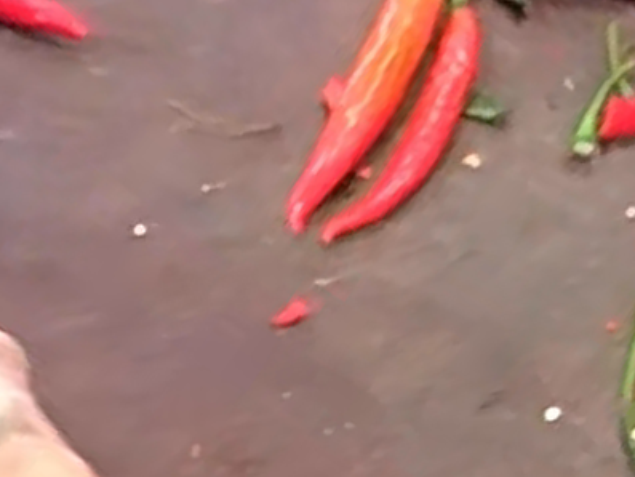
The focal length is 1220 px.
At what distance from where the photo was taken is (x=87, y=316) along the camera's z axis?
0.457 meters

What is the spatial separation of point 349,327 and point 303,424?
42 mm

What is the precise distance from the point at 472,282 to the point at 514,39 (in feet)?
0.397

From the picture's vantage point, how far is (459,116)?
1.614 feet

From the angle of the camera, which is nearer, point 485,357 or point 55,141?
point 485,357

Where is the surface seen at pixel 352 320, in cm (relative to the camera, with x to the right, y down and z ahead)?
(1.3, 3.0, 44.8)

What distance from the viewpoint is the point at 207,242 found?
1.533 feet

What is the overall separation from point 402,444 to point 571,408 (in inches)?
2.43

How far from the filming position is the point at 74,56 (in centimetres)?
51.3

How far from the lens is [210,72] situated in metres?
0.514

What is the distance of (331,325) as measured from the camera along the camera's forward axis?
44.6 cm

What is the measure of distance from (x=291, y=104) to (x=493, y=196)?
9.1 centimetres

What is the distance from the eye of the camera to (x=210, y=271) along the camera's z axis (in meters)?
0.460

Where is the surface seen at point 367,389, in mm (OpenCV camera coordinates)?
(18, 54, 435)

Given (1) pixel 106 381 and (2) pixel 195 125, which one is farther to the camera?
(2) pixel 195 125

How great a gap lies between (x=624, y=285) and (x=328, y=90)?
14.2cm

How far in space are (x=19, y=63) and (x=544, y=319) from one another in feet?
0.779

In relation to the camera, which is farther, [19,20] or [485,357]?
[19,20]

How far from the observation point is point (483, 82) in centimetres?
50.2

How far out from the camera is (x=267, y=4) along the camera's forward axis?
0.537 metres

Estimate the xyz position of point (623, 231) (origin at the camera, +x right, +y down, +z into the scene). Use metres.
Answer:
(0.120, -0.003, 0.469)
